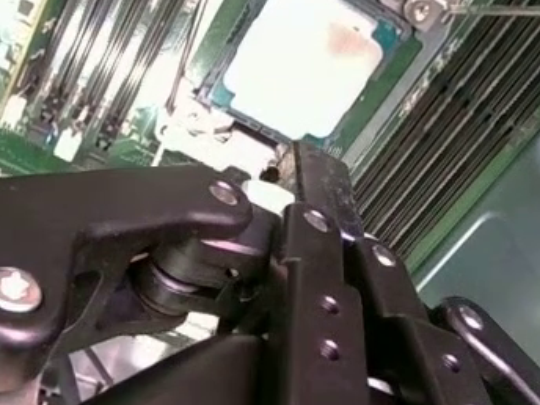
The distance between the lens and the cpu @ <303, 66> is 20.7 cm.
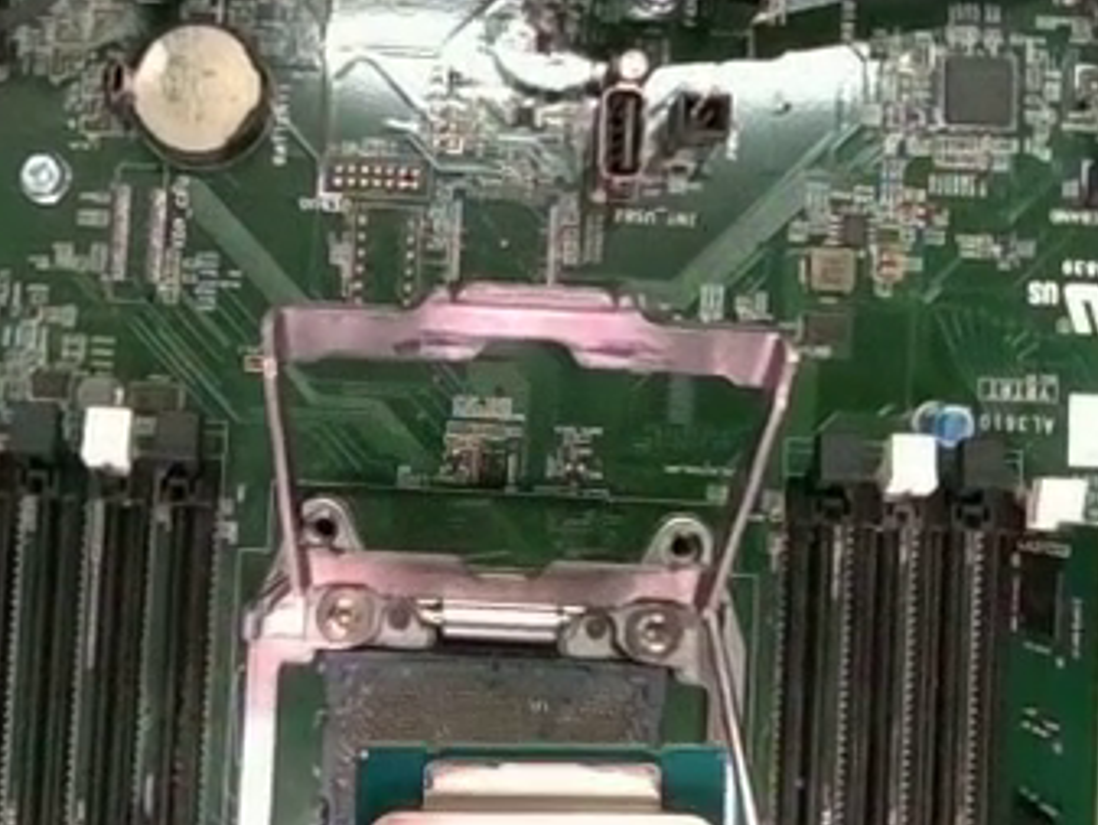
The distance between the lens and the coin battery @ <197, 89> is 19.7 cm.
